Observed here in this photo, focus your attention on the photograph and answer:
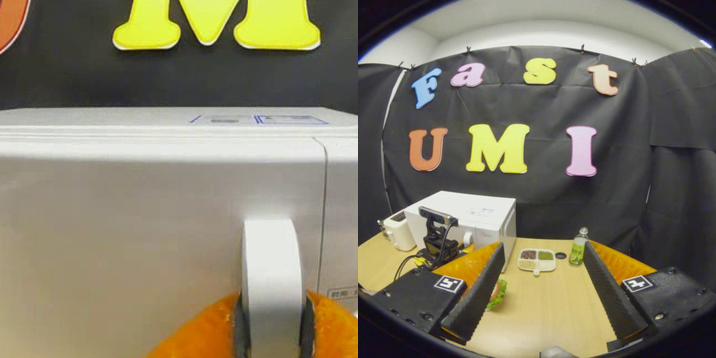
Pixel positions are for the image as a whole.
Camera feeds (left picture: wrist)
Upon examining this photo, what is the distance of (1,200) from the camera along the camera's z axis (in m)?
0.145

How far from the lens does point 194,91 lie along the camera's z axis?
1.771 ft

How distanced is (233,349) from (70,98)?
20.81 inches

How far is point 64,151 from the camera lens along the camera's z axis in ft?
0.444

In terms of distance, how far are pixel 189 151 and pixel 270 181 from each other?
0.032 m

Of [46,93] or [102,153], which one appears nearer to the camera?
[102,153]

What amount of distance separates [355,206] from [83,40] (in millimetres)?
540

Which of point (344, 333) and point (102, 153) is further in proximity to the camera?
point (102, 153)

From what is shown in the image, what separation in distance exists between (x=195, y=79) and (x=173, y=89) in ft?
0.129

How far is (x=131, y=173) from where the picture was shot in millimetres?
132

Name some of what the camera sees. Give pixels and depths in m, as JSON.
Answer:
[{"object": "microwave", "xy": [86, 236], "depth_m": 0.143}]

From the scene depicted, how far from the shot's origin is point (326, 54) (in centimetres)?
50.2

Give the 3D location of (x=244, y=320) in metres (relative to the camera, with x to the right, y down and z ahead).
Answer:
(0.020, 0.058, 0.116)

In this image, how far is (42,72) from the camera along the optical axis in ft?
1.764

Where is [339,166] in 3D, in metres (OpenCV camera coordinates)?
(0.059, -0.004, 0.119)

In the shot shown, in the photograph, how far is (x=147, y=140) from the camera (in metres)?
0.138

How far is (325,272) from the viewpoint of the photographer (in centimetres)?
13.3

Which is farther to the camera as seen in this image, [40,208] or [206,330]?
[40,208]
